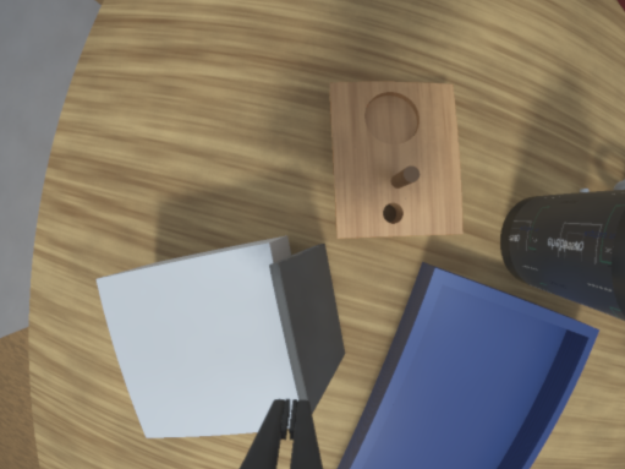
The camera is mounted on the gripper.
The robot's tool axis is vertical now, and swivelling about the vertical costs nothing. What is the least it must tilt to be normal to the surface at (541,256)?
90°
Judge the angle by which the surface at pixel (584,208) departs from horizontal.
90°
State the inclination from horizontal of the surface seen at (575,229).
90°
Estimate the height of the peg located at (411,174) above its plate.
4 cm
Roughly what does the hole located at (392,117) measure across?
3 cm
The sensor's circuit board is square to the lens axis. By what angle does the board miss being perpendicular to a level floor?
86°
